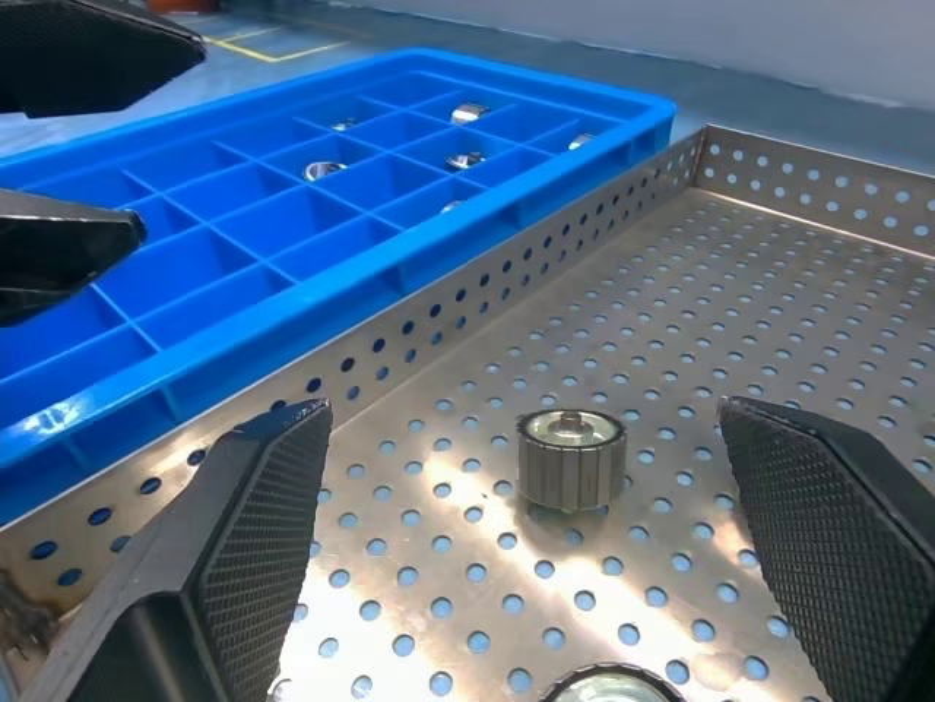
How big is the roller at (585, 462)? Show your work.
True span ≈ 3.7 cm
Endpoints: (517, 462), (624, 462)
Apparent span = 624 - 517 = 107 px
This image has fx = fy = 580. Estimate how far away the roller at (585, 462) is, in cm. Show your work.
Distance = focal length * true span / apparent span = 580 * 3.7 / 107 = 20.1 cm
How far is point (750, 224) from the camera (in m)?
0.371
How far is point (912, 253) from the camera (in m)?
0.336
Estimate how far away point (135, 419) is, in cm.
18.5
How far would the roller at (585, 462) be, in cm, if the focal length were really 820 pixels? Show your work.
Distance = focal length * true span / apparent span = 820 * 3.7 / 107 = 28.4 cm
